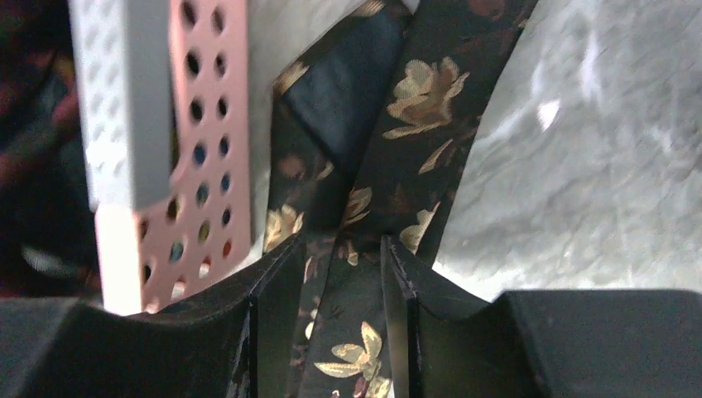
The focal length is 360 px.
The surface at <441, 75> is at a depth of 0.124 m.
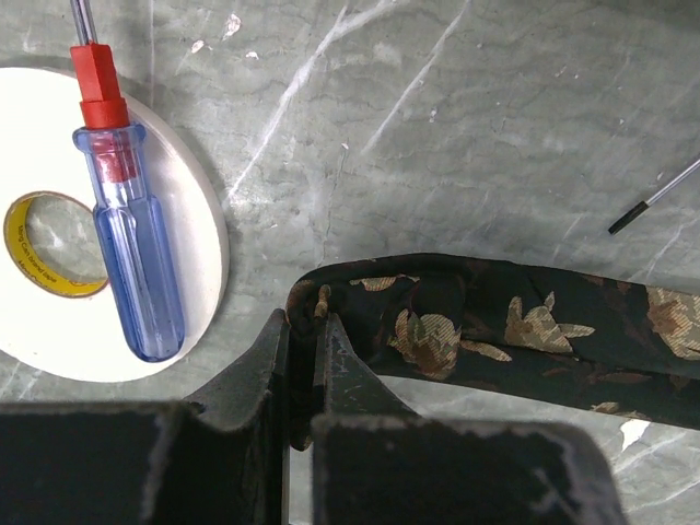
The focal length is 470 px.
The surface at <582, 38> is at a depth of 0.140 m.
